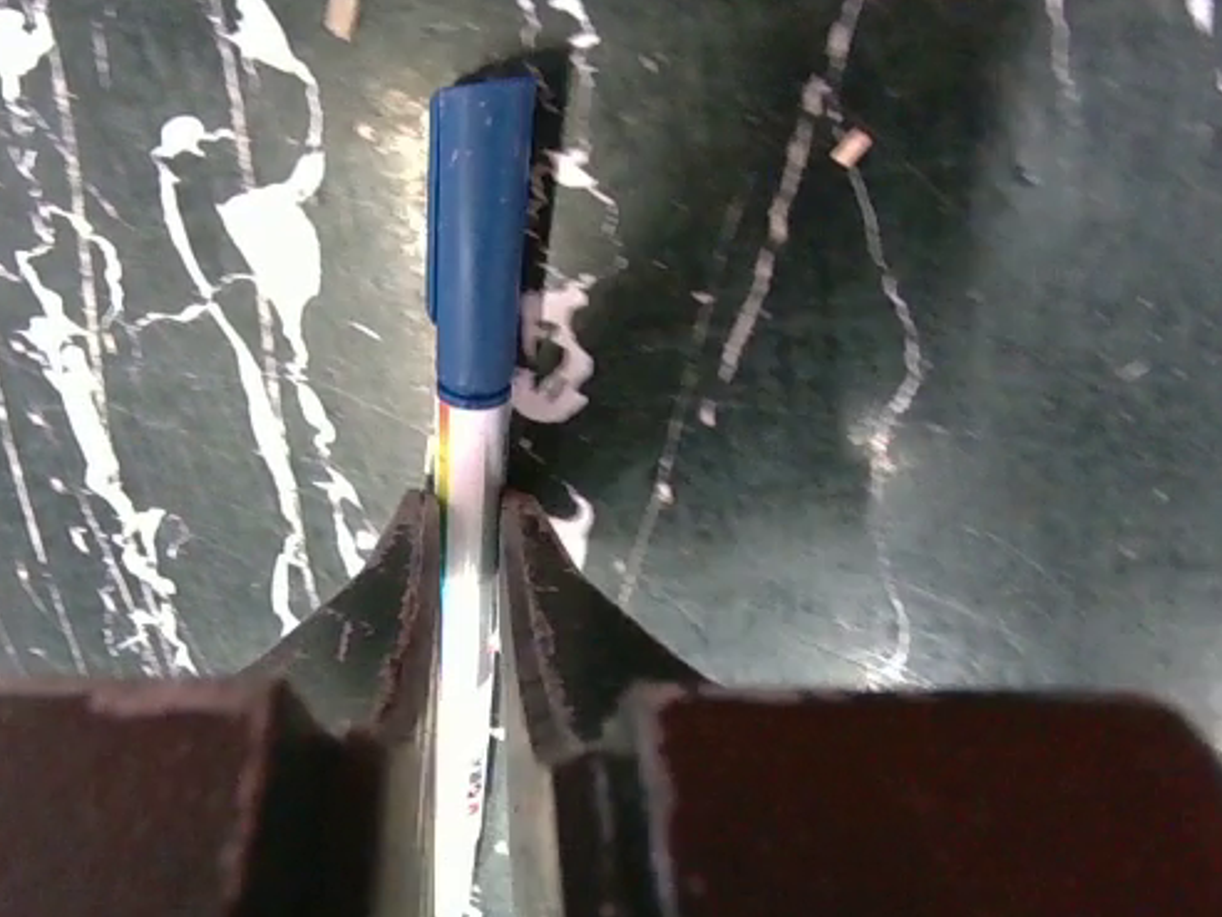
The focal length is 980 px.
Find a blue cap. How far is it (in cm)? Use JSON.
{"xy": [483, 123], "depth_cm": 11.4}
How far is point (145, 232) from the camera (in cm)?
14.8
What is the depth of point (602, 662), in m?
0.09
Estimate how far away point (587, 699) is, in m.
0.07
